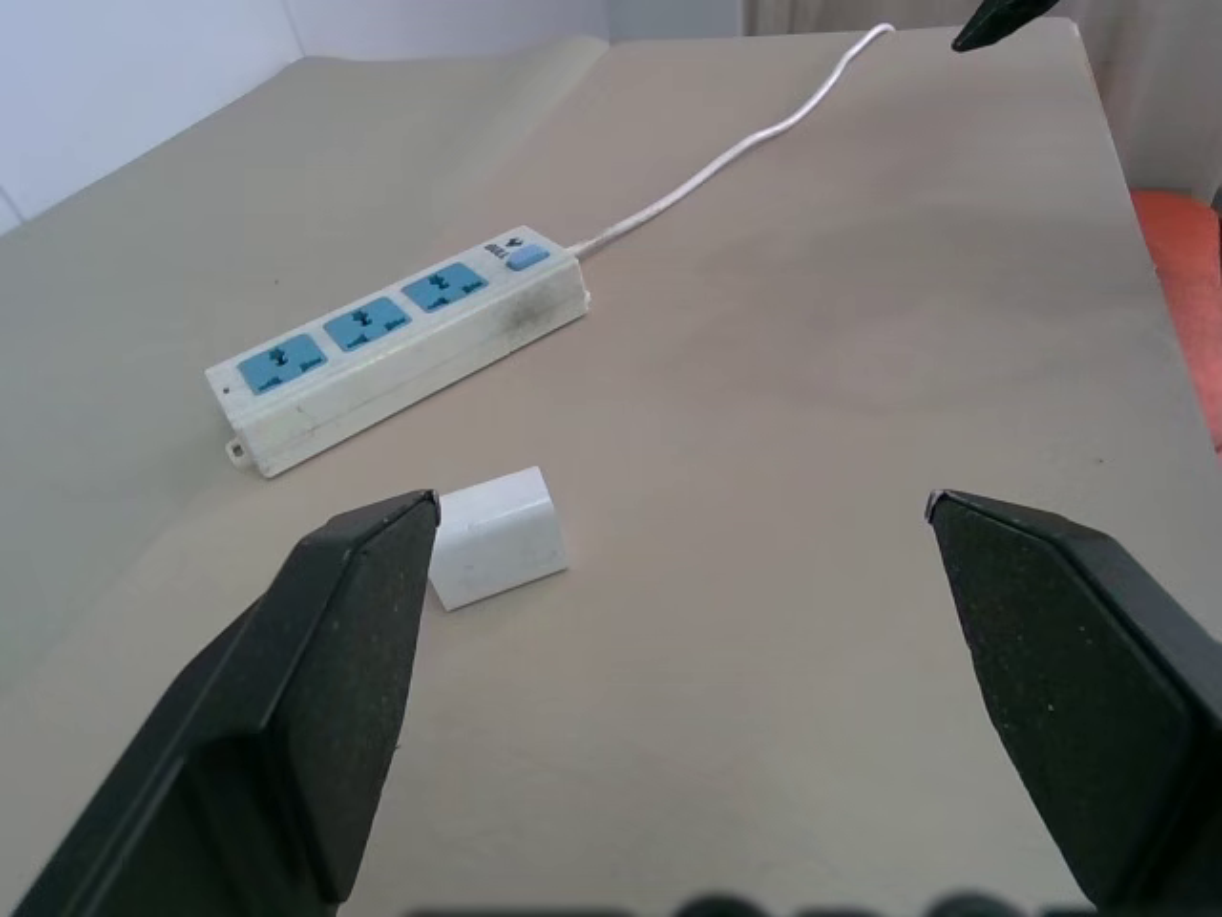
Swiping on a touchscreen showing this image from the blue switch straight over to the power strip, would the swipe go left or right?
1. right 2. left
2.
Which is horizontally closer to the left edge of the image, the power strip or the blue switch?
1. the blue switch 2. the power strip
2.
